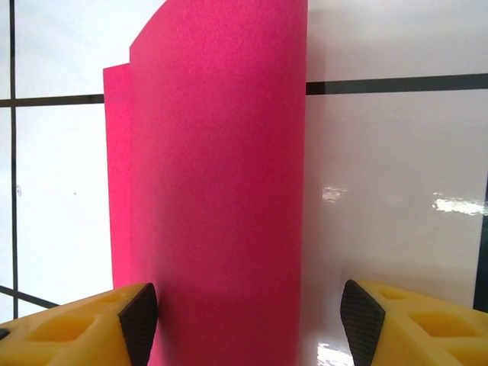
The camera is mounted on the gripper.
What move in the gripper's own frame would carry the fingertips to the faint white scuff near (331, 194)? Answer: 2.5 centimetres to the right / 2.8 centimetres up / 1.5 centimetres forward
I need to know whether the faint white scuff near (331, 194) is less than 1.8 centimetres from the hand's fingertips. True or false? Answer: false
